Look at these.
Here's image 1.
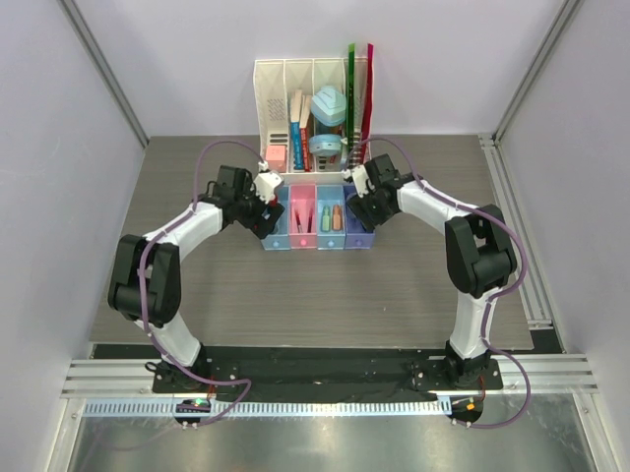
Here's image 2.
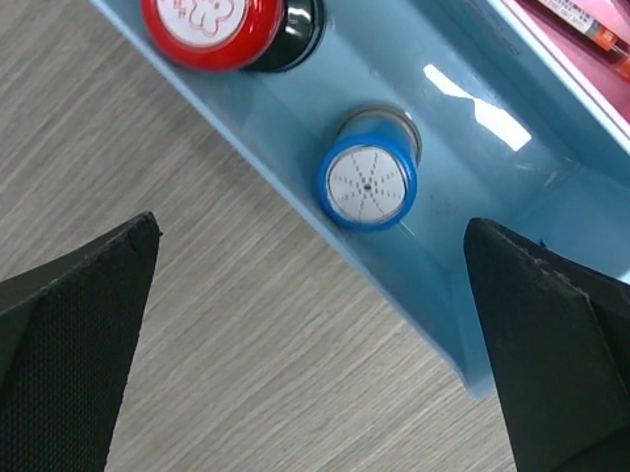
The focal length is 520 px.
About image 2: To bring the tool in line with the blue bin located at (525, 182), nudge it right.
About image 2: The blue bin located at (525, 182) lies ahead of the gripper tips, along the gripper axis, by 4 centimetres.
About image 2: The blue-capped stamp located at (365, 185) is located 2 centimetres from the end effector's fingertips.
